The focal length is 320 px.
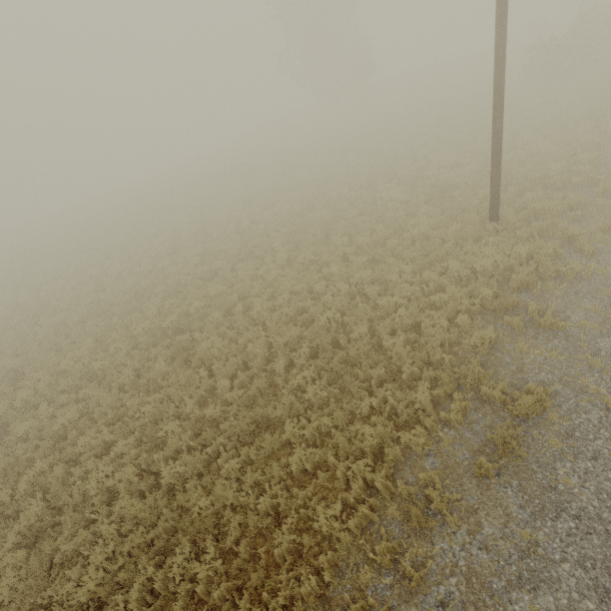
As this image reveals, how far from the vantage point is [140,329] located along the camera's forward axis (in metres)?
11.4

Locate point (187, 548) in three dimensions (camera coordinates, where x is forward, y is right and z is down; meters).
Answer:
(5.44, -2.01, 4.13)

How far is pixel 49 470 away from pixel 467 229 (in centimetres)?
1363

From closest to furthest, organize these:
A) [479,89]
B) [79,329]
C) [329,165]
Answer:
1. [79,329]
2. [329,165]
3. [479,89]

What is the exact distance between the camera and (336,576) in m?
4.84

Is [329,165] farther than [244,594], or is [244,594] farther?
[329,165]

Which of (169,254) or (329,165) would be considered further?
(329,165)

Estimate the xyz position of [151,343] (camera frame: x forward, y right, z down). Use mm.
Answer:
(11176, -5415, 1344)

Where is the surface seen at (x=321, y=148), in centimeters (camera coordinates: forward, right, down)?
(2591, 133, -1280)

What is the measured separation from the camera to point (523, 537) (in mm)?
4436

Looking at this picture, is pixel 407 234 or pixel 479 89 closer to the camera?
pixel 407 234

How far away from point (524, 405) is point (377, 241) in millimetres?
8144

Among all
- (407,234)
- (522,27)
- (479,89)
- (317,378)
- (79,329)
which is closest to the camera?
(317,378)

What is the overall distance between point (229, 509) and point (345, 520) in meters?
2.18

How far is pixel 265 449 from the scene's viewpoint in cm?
659

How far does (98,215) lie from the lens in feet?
105

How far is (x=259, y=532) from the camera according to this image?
5681 mm

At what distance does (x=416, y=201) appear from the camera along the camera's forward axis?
1367 cm

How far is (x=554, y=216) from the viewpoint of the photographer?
10.2m

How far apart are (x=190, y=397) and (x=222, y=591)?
4.60 meters

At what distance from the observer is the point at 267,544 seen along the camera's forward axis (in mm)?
5499
